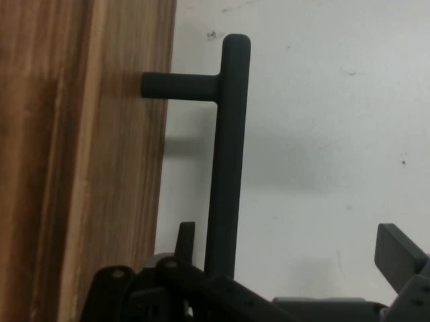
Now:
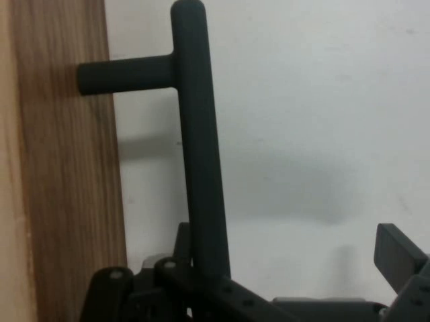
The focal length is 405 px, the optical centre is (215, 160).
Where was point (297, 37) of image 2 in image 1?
out of view
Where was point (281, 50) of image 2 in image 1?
out of view
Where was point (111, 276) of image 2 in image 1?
on the gripper
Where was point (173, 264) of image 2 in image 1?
on the gripper
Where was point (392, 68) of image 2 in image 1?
out of view
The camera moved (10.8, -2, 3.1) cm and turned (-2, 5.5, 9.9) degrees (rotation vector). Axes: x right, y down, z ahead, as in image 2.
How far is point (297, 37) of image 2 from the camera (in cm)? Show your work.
Same point in image 1: out of view, so can't triangulate
Depth ≈ 24.8 cm
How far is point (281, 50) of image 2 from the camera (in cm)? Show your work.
Same point in image 1: out of view, so can't triangulate
Depth ≈ 24.8 cm
